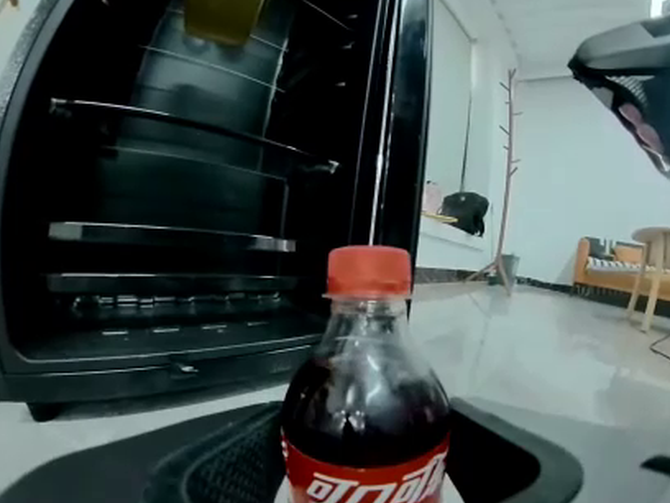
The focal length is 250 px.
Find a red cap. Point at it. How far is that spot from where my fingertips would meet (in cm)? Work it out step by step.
Where the fingertips would meet: pixel (382, 396), depth ~ 11.0 cm
Red cap: pixel (371, 270), depth ~ 10.3 cm
Forward = object depth - fingertip depth = 10.3 - 11.0 = -0.7 cm
Right of the fingertips ~ -0.5 cm
Down from the fingertips ~ -5.8 cm
Straight-line distance = sqrt(forward**2 + right**2 + down**2) = sqrt((-0.7)**2 + (-0.5)**2 + (-5.8)**2) = 5.9 cm
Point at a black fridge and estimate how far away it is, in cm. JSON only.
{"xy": [173, 161], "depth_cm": 27.7}
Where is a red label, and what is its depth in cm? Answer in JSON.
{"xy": [363, 493], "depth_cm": 8.2}
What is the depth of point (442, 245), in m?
1.572
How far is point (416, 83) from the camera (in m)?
0.247
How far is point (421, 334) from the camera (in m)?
0.535
